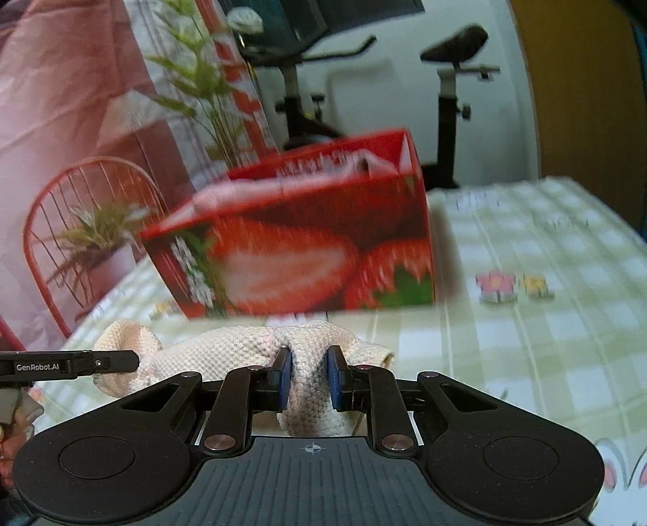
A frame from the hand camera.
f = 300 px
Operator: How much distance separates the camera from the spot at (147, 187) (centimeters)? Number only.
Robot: 70.2
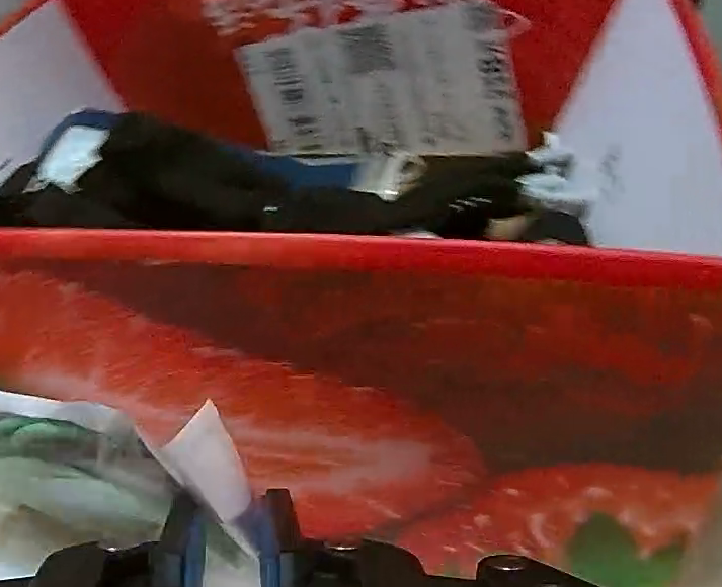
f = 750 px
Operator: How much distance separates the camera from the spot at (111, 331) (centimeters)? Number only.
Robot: 17.6
